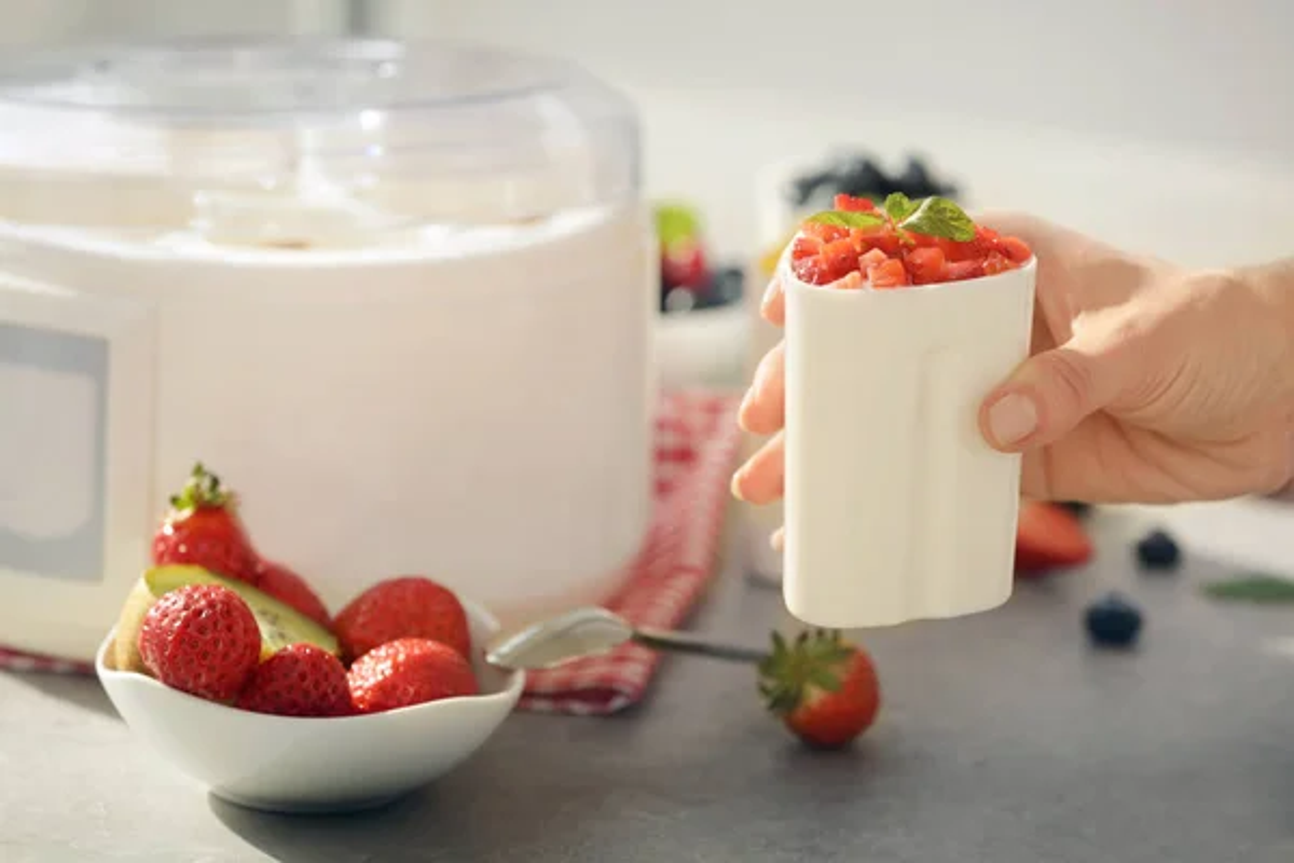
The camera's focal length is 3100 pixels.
The depth of the mint sprig at (906, 218) is 92cm.
The depth of the whole strawberry at (404, 615) is 103cm.
The segment joining the white bowl at (311, 743) and the white plastic container at (898, 451) has a length of 21cm.
Of the two, the white plastic container at (898, 451) and the metal spoon, the farther is the metal spoon.
